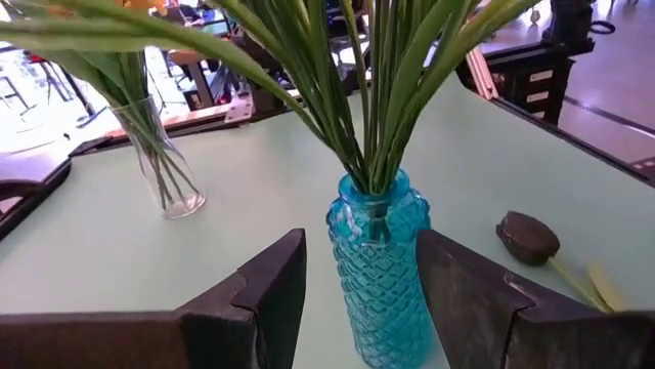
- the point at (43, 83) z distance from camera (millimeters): 3757
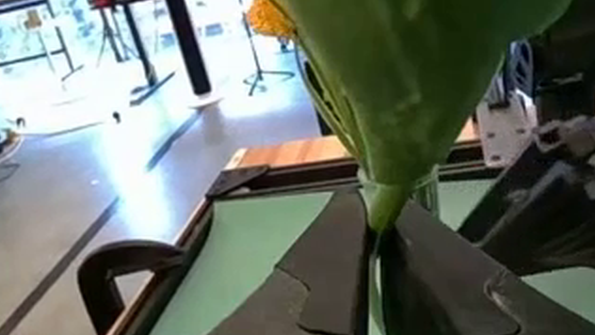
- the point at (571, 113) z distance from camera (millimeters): 539
